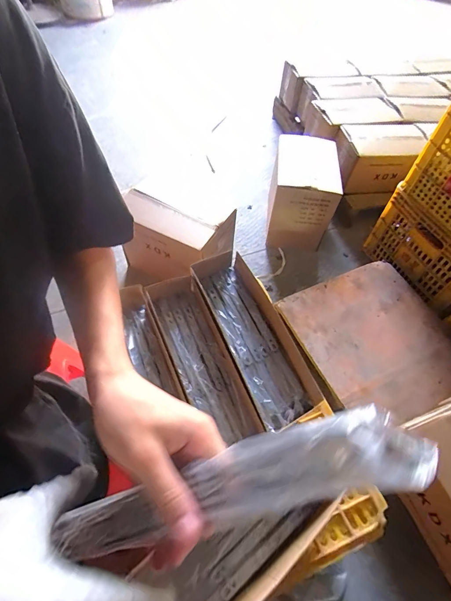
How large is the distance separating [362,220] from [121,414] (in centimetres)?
128.0

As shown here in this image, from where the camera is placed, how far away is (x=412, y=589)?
722 mm

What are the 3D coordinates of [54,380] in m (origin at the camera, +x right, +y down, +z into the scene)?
(-0.223, 0.104, 0.414)

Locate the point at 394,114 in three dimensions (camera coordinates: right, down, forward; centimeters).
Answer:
(72.4, -79.9, 135.6)

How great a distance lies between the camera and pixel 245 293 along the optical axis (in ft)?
2.058

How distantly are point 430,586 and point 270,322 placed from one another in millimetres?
731

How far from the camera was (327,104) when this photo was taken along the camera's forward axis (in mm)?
1368

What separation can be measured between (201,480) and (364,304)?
36.24 inches

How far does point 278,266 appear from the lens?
4.010 ft

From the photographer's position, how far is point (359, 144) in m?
1.285

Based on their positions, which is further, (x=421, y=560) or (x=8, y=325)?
(x=421, y=560)

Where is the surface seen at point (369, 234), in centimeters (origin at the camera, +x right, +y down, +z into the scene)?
(56.8, -26.0, 125.3)

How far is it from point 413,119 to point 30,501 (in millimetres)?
1652

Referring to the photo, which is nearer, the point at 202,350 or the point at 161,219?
the point at 202,350

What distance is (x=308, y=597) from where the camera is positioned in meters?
0.710

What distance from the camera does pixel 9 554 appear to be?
184 mm

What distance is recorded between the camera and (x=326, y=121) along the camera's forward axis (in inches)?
53.70

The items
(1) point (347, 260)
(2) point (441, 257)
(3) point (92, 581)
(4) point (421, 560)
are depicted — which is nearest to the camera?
(3) point (92, 581)

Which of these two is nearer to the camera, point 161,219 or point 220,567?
point 220,567

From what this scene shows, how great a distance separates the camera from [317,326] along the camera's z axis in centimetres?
95.3

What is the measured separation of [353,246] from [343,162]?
0.334 m

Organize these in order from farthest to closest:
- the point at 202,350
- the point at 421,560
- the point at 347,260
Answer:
the point at 347,260 > the point at 421,560 > the point at 202,350

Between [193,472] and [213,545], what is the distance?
0.323 metres
